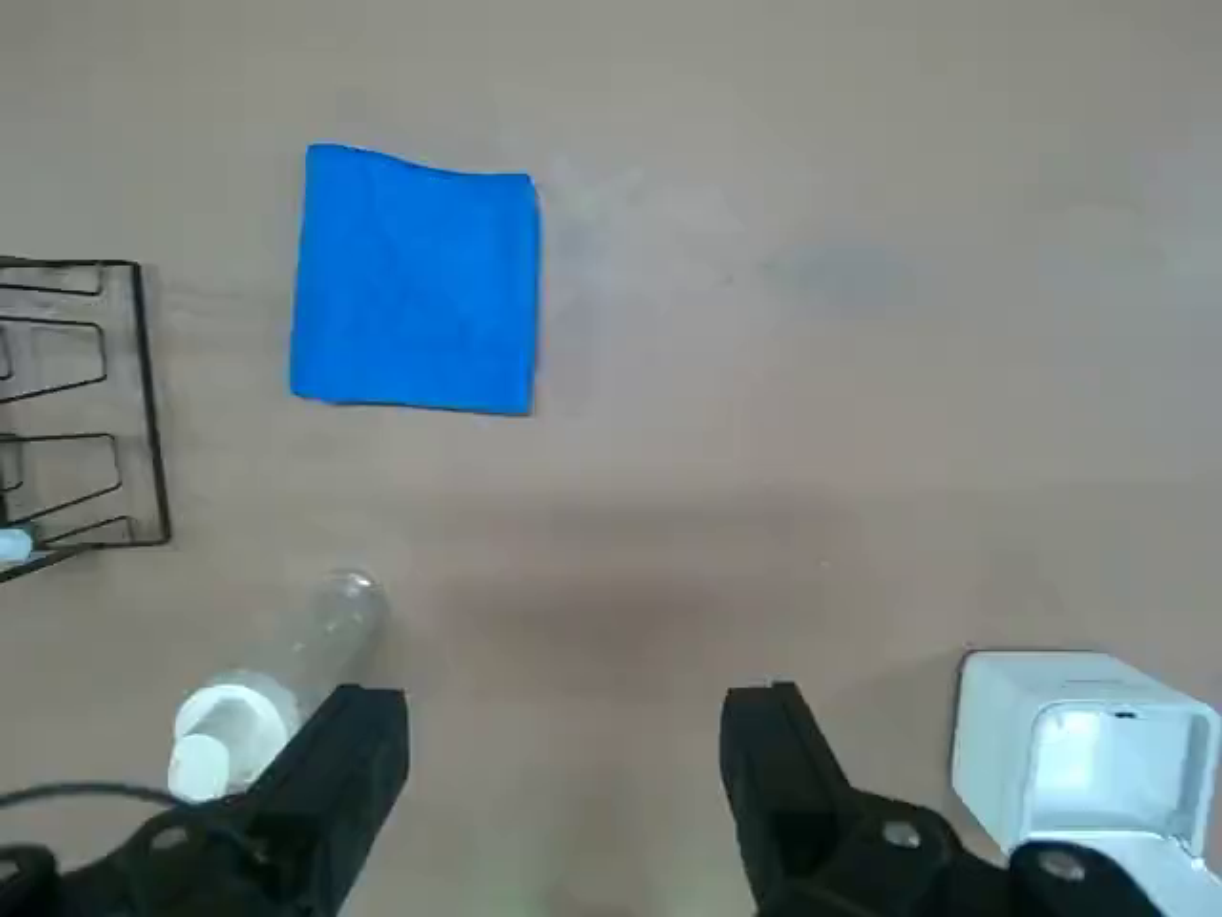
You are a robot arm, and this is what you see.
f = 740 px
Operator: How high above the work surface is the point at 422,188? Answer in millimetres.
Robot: 32 mm
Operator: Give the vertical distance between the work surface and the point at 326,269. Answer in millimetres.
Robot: 37 mm
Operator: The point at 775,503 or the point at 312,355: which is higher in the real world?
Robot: the point at 312,355
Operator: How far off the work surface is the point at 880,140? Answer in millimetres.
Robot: 0 mm
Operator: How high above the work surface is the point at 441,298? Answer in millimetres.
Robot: 35 mm
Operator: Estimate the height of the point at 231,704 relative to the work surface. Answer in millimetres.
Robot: 222 mm
